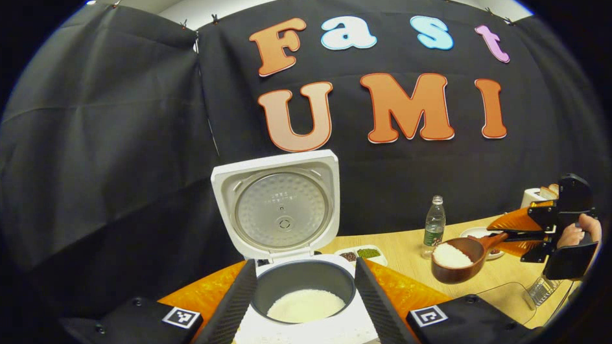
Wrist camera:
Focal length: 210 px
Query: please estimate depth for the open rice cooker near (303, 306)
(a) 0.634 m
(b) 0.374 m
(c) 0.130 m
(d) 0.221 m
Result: (b)
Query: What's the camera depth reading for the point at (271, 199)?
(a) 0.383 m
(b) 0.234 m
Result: (a)
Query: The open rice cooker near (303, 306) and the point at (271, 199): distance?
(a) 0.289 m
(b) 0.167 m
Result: (a)
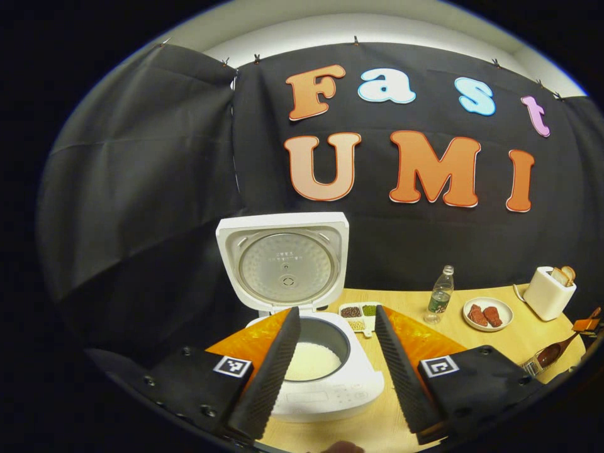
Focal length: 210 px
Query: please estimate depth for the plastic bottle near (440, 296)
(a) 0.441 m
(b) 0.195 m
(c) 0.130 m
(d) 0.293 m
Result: (a)
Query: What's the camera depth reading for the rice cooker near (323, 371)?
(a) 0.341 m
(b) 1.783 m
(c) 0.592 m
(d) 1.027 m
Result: (a)
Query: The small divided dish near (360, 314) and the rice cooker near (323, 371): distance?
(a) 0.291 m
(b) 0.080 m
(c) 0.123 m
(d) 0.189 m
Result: (a)
